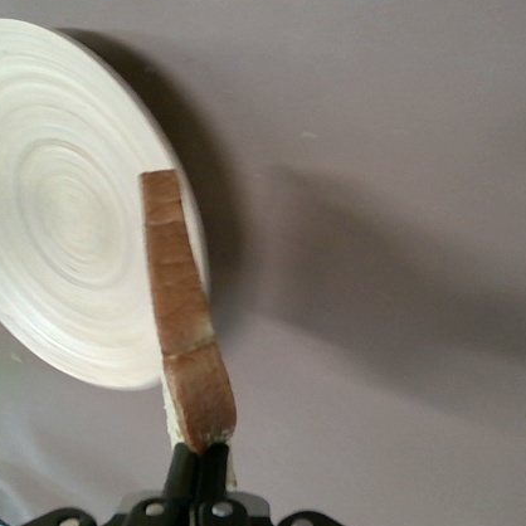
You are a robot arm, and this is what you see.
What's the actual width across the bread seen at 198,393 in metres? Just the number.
0.018
